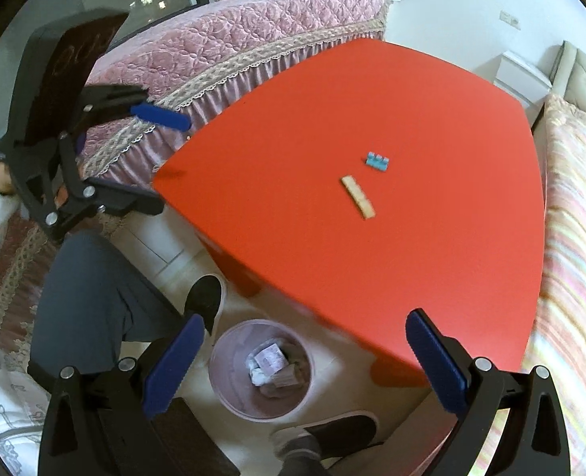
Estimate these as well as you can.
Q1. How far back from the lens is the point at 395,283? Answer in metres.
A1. 0.207 metres.

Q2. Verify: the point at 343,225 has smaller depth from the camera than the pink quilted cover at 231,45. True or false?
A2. True.

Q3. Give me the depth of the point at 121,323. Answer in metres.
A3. 0.315 metres.

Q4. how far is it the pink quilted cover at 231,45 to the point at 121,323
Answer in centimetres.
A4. 53.4 centimetres.

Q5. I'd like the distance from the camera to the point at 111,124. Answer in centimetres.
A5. 30.1 centimetres.

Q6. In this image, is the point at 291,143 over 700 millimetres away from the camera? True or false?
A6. False.

